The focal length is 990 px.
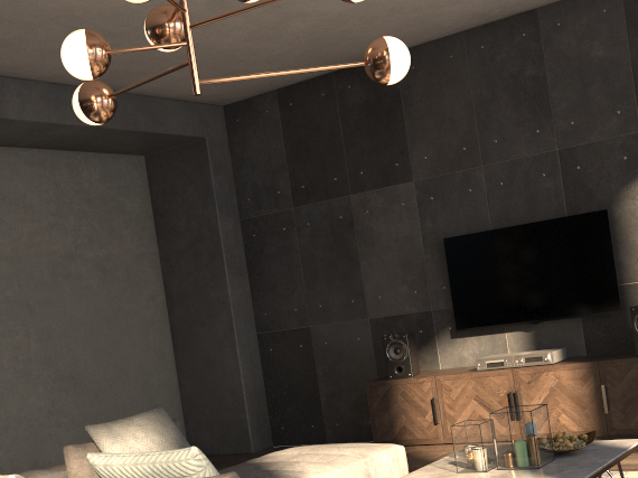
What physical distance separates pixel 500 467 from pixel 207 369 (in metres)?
4.61

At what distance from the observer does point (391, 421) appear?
24.3 feet

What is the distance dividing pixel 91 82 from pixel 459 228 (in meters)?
3.97

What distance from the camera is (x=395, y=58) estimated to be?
3.99 m

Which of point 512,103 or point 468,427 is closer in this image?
point 468,427

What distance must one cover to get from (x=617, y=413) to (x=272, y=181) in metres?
3.58

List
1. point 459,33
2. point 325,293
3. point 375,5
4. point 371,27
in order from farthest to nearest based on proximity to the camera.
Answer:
point 325,293 > point 459,33 > point 371,27 > point 375,5

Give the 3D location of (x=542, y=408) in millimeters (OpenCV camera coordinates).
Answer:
(1013, 767, 4460)

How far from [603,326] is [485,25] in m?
2.37

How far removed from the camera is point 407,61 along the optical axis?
403 cm

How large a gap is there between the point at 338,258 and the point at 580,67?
7.93 feet

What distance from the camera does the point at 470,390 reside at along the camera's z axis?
23.1ft

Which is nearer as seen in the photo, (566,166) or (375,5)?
(375,5)

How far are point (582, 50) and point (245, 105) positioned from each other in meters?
2.97

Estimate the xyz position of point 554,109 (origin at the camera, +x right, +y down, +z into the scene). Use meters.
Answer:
(1.68, -0.91, 7.21)

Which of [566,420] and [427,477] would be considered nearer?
[427,477]

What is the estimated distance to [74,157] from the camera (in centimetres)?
829

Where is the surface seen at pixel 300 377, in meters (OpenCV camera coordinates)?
(-0.16, 1.20, 8.48)

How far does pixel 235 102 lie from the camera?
879 centimetres

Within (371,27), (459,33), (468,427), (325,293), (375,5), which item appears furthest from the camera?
(325,293)

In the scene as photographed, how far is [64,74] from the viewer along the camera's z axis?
23.2ft

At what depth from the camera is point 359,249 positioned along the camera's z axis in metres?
8.13

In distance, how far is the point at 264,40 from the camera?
703 cm
